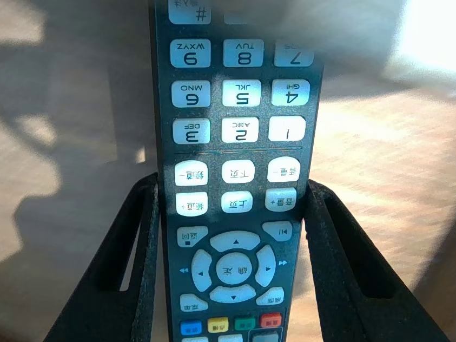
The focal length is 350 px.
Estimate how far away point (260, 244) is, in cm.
12.8
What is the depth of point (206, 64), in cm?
10.5
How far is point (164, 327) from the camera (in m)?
0.182
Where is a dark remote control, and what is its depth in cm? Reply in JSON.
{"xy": [236, 162], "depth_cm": 11.6}
